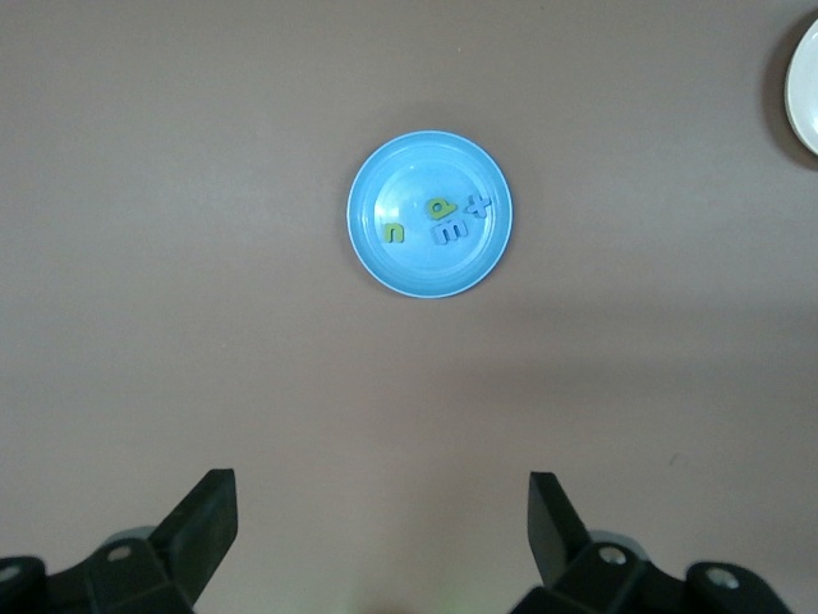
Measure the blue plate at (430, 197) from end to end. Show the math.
Physical size ≈ 19.7 cm
Edge pixels: (430, 131), (430, 297)
Size in pixels = 297 - 131 = 166 px
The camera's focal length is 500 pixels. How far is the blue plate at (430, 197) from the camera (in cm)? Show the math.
Distance from the camera = focal length * physical size / size in pixels = 500 * 19.7 / 166 = 59.3 cm
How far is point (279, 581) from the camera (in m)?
0.686
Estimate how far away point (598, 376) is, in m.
0.648
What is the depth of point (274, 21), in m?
0.584
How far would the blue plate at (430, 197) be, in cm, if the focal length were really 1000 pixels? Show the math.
Distance from the camera = focal length * physical size / size in pixels = 1000 * 19.7 / 166 = 118.7 cm
